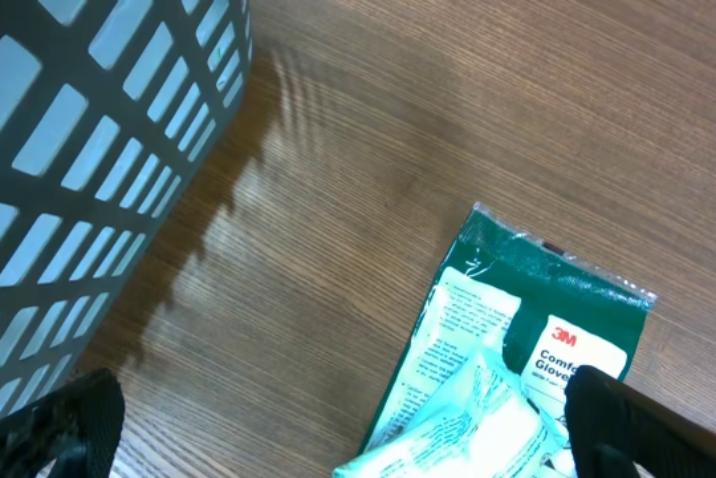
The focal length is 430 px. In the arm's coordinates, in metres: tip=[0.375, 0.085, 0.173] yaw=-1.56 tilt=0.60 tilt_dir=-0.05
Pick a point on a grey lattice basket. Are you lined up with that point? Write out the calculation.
Grey lattice basket: pixel (82, 90)
Spot straight below the gripper: (335, 332)
Gap right in the image ≈ -0.073 m
Gap up in the image ≈ 0.078 m
Image right, in the arm's axes = (cos(yaw), sin(yaw)) = (cos(-1.56), sin(-1.56)) = (0.011, -1.000)
Image up, in the arm's axes = (-sin(yaw), cos(yaw)) = (1.000, 0.011)
Move = gap right · image right + gap up · image up = -0.073 · (0.011, -1.000) + 0.078 · (1.000, 0.011) = (0.077, 0.074) m
New position = tip + move = (0.375, 0.085) + (0.077, 0.074) = (0.452, 0.159) m
Length of the move = √(0.077² + 0.074²) = 0.107 m
Lined up (within 0.02 m)? 0.107 ≥ 0.02, so no
